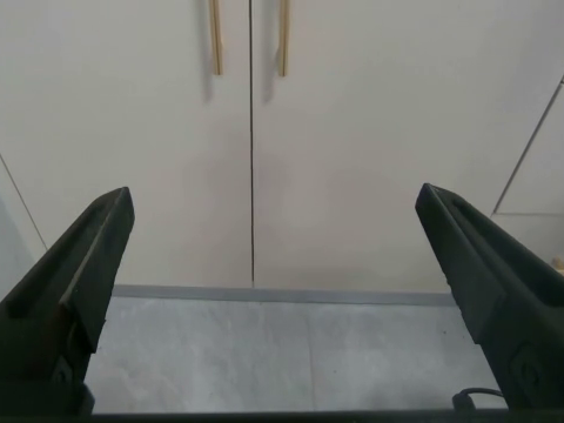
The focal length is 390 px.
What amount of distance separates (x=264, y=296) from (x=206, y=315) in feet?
0.46

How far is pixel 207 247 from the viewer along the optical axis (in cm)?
70.8

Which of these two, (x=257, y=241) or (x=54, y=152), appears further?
(x=257, y=241)

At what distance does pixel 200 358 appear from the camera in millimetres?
776

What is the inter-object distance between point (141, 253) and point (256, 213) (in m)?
0.24

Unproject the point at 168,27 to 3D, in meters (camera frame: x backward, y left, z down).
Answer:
(-0.466, 0.142, -0.229)

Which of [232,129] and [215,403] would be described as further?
[215,403]

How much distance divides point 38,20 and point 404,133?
0.51m

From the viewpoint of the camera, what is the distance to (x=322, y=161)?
0.60 meters

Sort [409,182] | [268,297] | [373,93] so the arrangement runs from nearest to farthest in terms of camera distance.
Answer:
[373,93] → [409,182] → [268,297]

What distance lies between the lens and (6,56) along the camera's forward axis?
0.47 m

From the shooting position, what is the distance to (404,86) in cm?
53.3

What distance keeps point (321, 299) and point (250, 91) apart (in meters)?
0.53

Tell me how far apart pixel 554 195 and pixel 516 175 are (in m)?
0.09

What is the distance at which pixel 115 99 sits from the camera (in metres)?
0.52

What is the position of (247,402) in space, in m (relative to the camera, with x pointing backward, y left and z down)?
(-0.712, 0.067, 0.363)

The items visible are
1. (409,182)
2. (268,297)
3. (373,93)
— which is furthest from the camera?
(268,297)

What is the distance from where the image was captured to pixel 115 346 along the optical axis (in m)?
0.78

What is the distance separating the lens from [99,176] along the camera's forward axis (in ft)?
1.96

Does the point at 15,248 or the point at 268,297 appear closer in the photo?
the point at 15,248

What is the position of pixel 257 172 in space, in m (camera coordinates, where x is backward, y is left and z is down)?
(-0.610, 0.041, -0.062)

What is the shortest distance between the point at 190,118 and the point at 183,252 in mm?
277

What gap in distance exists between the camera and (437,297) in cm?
88.0
